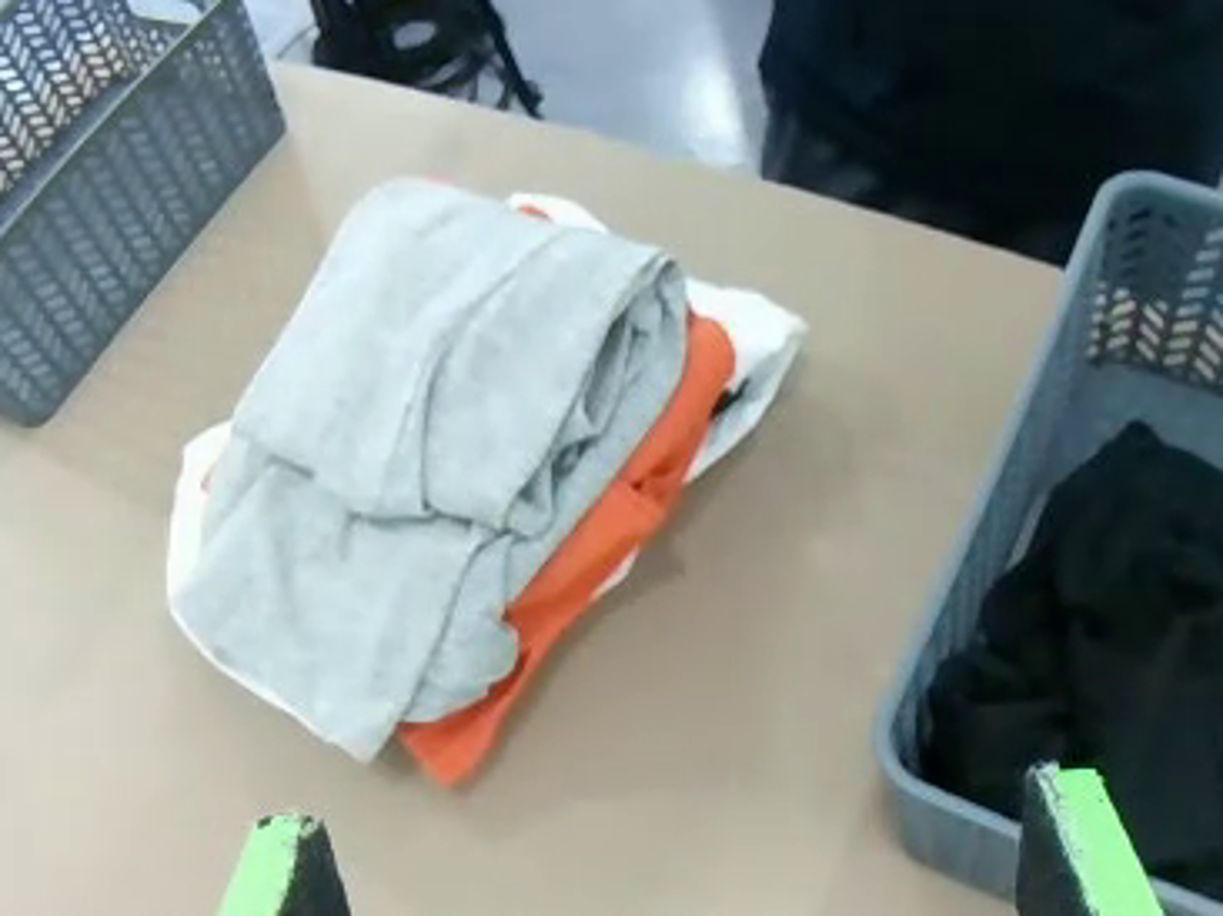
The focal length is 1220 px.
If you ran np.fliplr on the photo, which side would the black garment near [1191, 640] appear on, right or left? left
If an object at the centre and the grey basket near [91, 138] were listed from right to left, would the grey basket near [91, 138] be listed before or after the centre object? after
